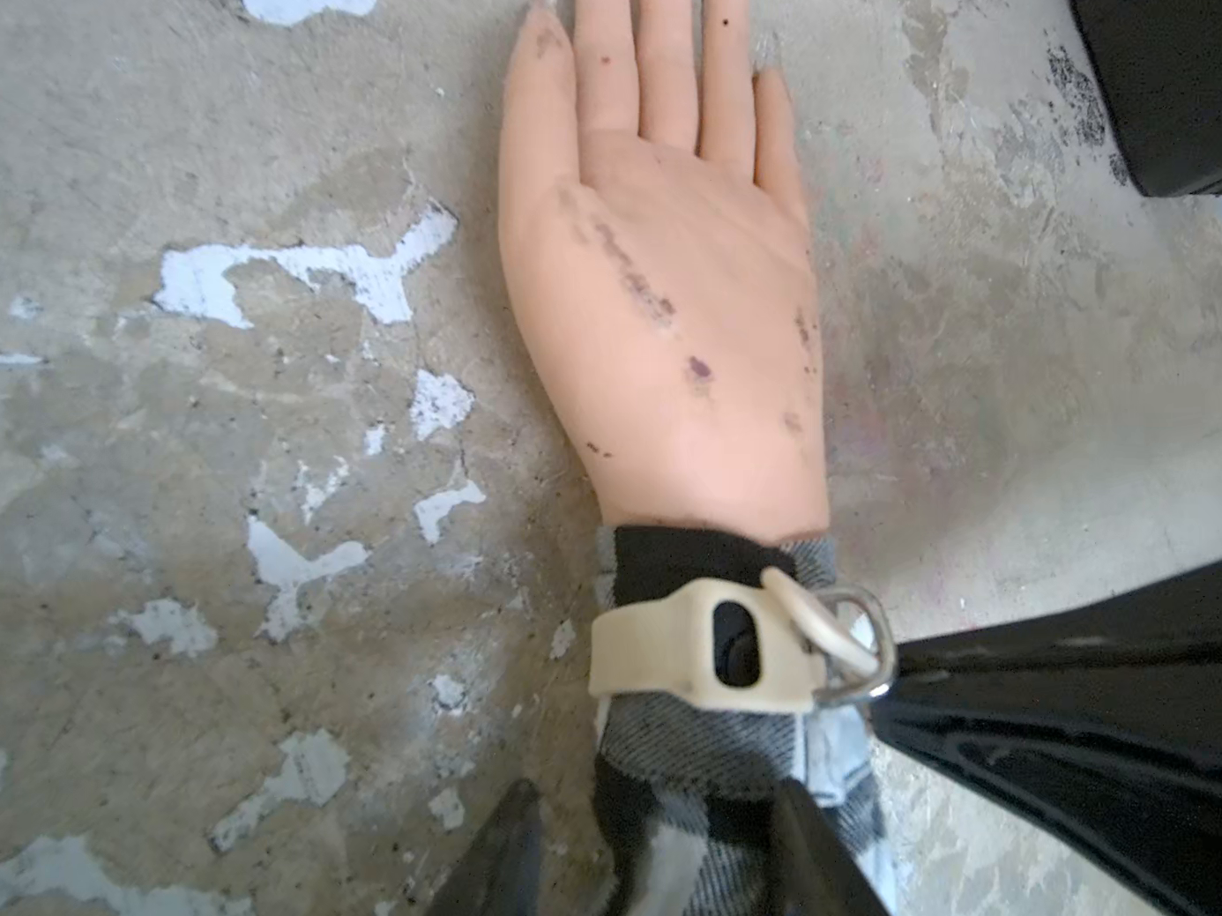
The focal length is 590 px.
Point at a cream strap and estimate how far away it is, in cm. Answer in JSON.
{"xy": [651, 642], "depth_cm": 10.6}
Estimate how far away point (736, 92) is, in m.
0.171
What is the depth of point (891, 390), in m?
0.213
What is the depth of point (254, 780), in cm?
11.0
